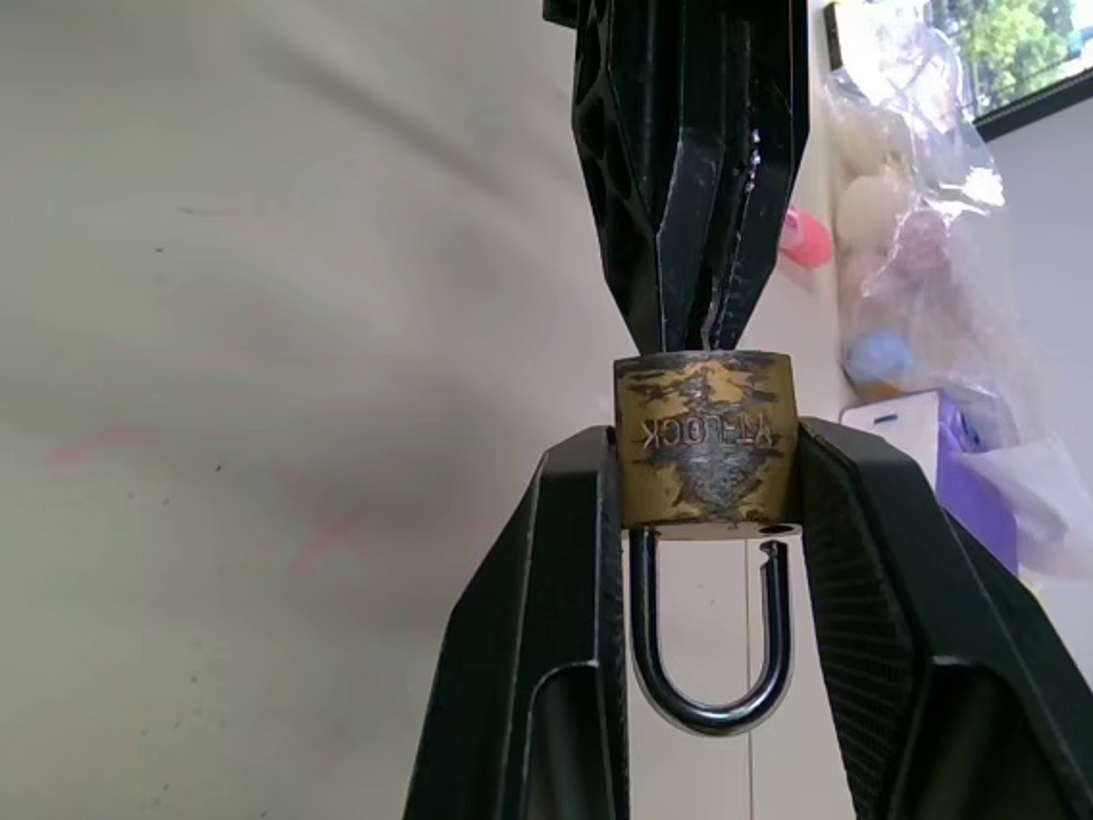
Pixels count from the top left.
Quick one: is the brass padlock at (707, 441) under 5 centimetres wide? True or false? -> True
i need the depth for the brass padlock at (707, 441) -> About 9 centimetres
